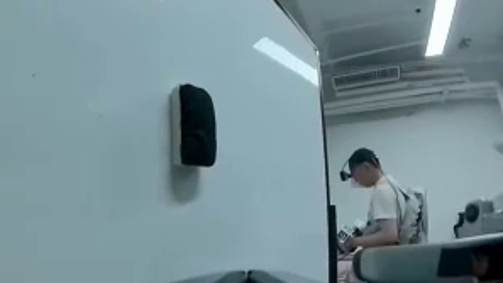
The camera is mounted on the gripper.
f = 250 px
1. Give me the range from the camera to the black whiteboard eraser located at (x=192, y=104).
Around 31.8 centimeters.
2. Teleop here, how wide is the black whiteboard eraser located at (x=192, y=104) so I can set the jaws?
Best guess: 5.6 centimeters.
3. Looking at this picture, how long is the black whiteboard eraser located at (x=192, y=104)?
My estimate is 10.1 centimeters.
